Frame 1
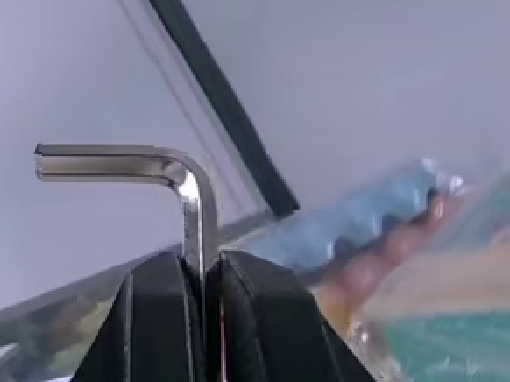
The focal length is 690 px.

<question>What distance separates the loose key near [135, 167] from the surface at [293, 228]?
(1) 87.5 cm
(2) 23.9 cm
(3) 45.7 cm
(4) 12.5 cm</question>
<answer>(3) 45.7 cm</answer>
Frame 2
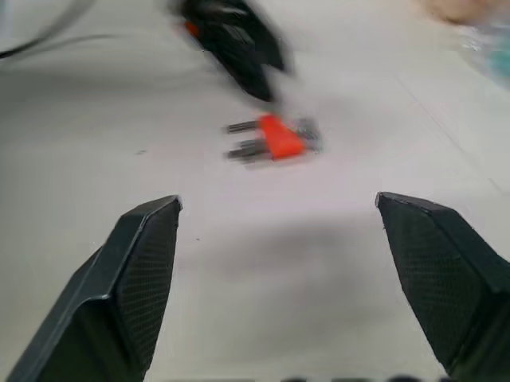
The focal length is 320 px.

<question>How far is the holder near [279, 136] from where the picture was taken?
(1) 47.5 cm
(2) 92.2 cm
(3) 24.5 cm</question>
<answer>(3) 24.5 cm</answer>
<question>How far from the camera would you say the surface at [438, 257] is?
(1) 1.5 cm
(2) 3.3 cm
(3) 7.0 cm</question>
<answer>(3) 7.0 cm</answer>
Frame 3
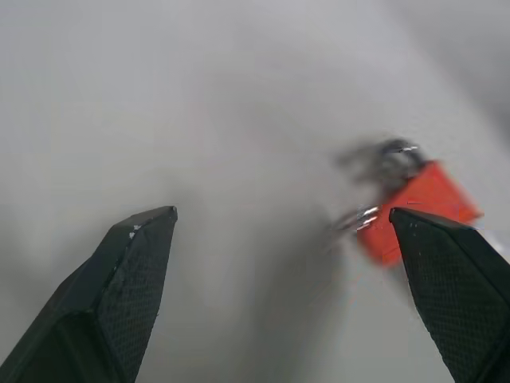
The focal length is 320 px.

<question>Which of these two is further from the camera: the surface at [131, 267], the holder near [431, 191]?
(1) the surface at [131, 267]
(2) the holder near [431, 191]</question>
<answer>(2) the holder near [431, 191]</answer>
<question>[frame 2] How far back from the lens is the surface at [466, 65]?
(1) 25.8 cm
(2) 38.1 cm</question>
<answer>(2) 38.1 cm</answer>
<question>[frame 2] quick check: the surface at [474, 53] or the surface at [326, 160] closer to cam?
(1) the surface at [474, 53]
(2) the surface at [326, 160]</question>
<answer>(2) the surface at [326, 160]</answer>
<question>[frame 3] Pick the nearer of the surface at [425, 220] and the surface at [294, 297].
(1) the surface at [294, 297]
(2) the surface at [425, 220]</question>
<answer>(2) the surface at [425, 220]</answer>
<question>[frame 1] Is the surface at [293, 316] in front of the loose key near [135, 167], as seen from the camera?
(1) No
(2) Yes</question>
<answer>(2) Yes</answer>
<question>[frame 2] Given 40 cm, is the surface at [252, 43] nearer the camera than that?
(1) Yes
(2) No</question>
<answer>(1) Yes</answer>
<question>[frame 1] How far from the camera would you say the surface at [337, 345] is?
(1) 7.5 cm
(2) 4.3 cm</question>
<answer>(1) 7.5 cm</answer>
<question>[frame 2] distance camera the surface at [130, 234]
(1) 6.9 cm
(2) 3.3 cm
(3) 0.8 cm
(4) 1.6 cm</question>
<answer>(1) 6.9 cm</answer>
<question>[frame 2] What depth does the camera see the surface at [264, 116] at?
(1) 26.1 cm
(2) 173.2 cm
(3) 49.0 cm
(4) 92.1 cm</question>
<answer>(1) 26.1 cm</answer>
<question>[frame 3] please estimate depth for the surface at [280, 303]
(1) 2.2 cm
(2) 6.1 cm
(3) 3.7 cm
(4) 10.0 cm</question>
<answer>(4) 10.0 cm</answer>
